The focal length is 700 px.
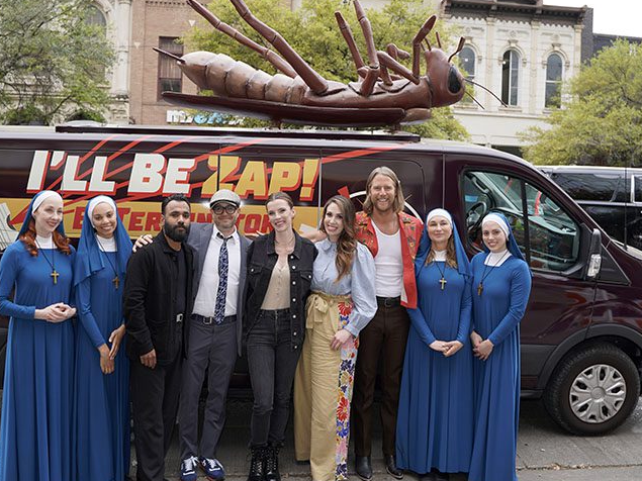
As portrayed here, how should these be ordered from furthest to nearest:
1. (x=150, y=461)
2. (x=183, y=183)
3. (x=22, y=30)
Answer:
(x=22, y=30)
(x=183, y=183)
(x=150, y=461)

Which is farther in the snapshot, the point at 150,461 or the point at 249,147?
the point at 249,147

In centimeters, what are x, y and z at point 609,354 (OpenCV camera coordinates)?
(224, 88, 549)

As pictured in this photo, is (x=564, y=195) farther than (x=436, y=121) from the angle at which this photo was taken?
No

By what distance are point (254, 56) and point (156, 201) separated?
15802mm

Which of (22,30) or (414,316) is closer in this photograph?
(414,316)

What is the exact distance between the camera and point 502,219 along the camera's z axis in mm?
4543

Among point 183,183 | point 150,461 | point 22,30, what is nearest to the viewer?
point 150,461

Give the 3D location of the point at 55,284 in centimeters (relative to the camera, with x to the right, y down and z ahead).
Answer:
(-156, 26, 402)

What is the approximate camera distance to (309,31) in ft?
67.4

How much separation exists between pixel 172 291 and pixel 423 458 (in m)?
2.01

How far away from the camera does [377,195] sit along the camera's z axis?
4529 millimetres

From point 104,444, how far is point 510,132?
3016 cm

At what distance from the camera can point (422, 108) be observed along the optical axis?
6905mm

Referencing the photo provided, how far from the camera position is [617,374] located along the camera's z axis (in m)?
5.52

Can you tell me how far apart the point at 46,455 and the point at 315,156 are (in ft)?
8.95

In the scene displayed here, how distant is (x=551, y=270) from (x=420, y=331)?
1428 mm

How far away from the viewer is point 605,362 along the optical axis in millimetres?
5503

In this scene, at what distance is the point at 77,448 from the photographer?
4172mm

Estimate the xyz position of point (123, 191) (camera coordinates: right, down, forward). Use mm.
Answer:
(-1437, -357, 5031)

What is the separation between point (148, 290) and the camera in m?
4.07

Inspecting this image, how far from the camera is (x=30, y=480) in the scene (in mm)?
3994

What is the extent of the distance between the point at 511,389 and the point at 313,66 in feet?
57.5
